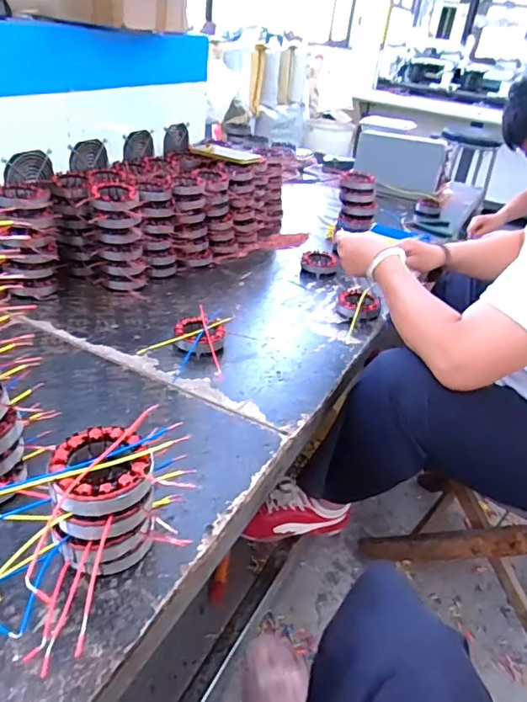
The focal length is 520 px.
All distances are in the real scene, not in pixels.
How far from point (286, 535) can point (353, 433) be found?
32.0 centimetres

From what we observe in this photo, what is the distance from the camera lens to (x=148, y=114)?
119.3cm

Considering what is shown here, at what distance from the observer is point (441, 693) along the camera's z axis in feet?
1.291

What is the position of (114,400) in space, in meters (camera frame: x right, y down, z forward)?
(-0.204, 0.068, 0.717)

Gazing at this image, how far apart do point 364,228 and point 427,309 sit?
539 mm

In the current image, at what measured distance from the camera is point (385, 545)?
3.763 feet

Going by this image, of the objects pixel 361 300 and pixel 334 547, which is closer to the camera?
pixel 361 300

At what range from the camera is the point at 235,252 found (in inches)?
48.76

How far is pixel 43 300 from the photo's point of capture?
918 mm

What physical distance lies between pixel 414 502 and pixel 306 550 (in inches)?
12.94

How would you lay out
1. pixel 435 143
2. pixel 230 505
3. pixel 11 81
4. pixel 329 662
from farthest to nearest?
1. pixel 435 143
2. pixel 11 81
3. pixel 230 505
4. pixel 329 662

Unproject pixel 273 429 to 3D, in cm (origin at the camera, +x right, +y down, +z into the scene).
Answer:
(1.3, 10.5, 69.8)

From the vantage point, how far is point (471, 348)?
71.1 centimetres

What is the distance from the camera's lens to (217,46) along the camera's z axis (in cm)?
253.1

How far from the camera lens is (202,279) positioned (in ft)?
3.656

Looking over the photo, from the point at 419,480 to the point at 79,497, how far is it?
1139mm

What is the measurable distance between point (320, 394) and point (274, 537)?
15.08 inches

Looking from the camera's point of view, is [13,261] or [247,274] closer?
[13,261]

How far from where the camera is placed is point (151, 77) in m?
1.109

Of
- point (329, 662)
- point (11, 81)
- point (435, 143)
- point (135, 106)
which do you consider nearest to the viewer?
point (329, 662)

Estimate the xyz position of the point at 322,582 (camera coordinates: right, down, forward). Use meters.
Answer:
(0.127, 0.500, 1.127)

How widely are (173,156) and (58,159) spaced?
0.330 meters

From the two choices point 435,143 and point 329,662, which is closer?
point 329,662
